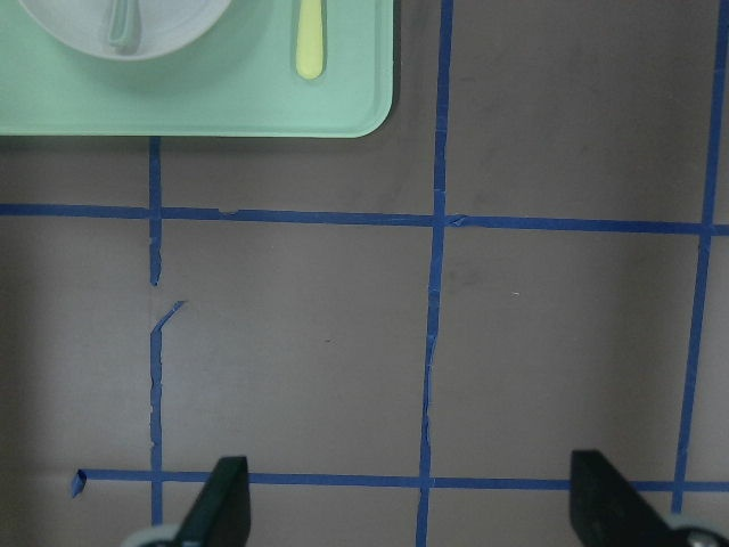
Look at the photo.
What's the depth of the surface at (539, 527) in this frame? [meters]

0.496 meters

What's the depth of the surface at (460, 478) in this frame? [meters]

0.489 meters

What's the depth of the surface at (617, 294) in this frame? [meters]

0.471 meters

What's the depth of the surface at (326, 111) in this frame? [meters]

0.444 meters

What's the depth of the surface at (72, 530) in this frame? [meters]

0.487 meters

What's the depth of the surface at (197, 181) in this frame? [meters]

0.452 meters

